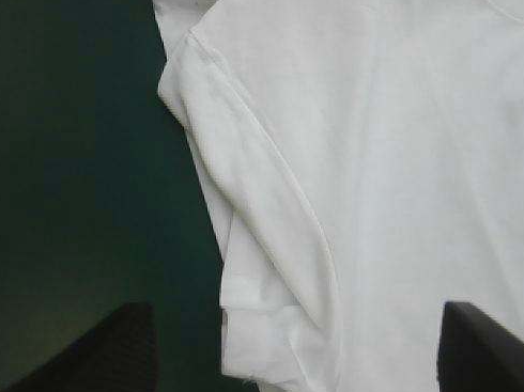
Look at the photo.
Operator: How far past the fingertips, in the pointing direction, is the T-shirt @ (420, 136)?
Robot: 21.6 cm
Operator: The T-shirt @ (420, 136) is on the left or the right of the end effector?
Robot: Right
